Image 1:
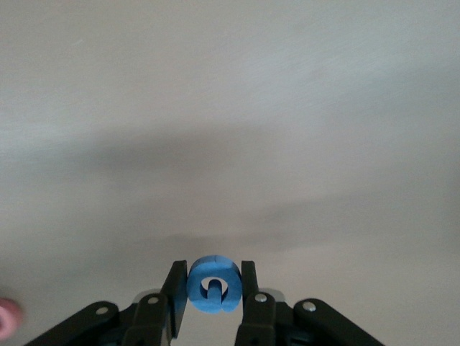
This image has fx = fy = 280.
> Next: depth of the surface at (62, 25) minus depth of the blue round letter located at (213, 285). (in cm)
Estimated 4.6 centimetres.
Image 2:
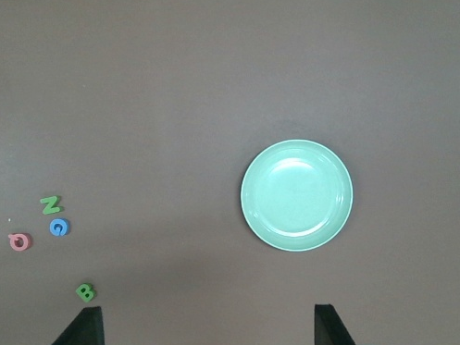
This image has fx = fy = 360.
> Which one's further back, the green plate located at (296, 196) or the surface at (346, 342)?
The green plate located at (296, 196).
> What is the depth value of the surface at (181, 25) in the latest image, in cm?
I'd estimate 64.0 centimetres.
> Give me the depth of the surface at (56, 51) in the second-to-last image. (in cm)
The depth is 18.7 centimetres.
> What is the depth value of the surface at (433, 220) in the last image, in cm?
65.1 centimetres.
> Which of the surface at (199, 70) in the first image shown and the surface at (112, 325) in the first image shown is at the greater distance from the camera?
My answer is the surface at (199, 70) in the first image shown.
